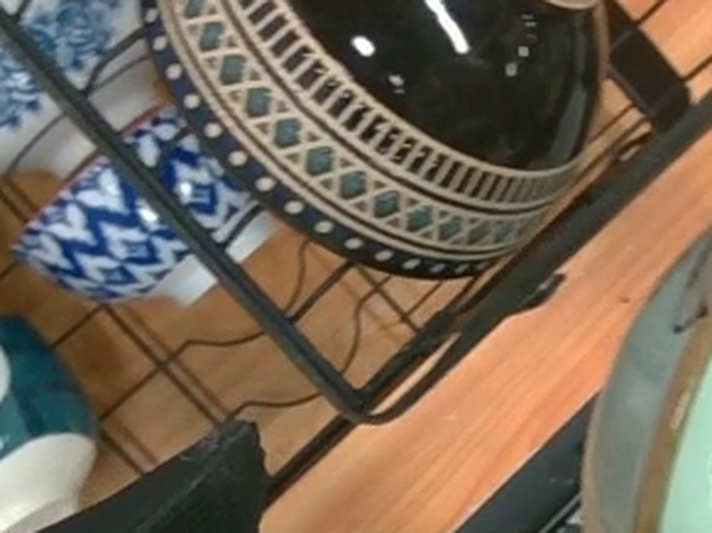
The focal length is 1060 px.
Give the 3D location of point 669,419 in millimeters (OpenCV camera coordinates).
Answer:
(35, 17, 113)

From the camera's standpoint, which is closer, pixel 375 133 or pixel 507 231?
pixel 375 133

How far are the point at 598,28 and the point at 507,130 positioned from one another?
0.118 feet

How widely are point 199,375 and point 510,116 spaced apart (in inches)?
10.93

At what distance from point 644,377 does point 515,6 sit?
10.7 centimetres

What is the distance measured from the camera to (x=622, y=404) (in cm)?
12.7

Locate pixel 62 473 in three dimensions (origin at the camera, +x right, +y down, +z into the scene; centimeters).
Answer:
(-10.2, 7.3, 38.4)

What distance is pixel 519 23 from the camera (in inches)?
8.27

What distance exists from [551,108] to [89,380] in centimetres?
29.1

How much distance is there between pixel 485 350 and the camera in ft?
1.617

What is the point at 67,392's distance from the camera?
394mm

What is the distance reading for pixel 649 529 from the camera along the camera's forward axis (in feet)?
0.378

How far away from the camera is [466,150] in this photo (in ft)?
0.699

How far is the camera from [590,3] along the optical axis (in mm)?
222

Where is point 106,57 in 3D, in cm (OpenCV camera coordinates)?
(-8.7, -7.4, 39.1)

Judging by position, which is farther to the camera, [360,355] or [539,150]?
[360,355]

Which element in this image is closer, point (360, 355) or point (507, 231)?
point (507, 231)

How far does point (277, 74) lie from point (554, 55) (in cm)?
5.7

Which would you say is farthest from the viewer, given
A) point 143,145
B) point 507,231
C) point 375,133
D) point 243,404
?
point 243,404

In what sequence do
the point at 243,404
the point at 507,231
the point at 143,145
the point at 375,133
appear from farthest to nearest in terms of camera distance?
the point at 243,404
the point at 143,145
the point at 507,231
the point at 375,133

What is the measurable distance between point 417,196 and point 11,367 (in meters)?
0.211

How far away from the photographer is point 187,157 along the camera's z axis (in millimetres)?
374

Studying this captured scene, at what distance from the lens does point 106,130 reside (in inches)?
9.46
